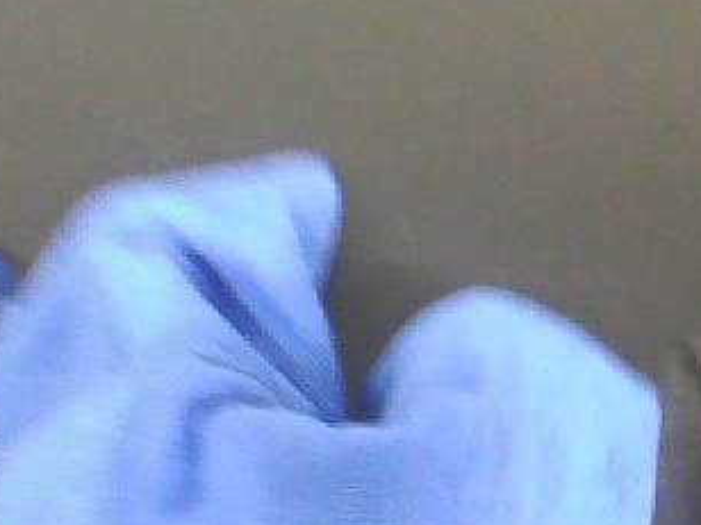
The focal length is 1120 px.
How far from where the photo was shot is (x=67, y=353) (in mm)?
238

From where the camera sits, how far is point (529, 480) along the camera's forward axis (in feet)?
0.709

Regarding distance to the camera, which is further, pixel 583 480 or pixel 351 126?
pixel 351 126

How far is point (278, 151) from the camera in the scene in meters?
0.277

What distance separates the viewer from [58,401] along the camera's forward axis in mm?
233

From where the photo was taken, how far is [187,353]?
227 millimetres

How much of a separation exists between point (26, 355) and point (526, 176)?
0.125m

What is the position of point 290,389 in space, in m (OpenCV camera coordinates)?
(-0.013, 0.026, 0.238)

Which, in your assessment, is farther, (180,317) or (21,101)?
(21,101)

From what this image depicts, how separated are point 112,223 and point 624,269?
12.1 cm

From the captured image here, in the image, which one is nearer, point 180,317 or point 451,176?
point 180,317

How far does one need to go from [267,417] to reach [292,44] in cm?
11.2

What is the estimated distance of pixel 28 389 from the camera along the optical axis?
0.780 feet

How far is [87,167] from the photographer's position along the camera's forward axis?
0.890ft

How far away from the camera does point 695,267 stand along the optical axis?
27.5 centimetres

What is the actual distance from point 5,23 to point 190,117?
5.5 centimetres

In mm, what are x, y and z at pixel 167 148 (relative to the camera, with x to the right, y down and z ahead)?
(-45, -28, 275)

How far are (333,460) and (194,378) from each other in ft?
0.108

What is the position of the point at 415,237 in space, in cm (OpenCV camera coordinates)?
(1.5, -0.6, 27.1)

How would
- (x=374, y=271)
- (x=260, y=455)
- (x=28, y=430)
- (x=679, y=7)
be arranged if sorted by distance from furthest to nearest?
1. (x=679, y=7)
2. (x=374, y=271)
3. (x=28, y=430)
4. (x=260, y=455)

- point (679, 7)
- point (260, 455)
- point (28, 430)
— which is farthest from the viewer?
point (679, 7)

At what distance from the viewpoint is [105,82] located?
11.01 inches

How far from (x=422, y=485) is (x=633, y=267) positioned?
3.61 inches
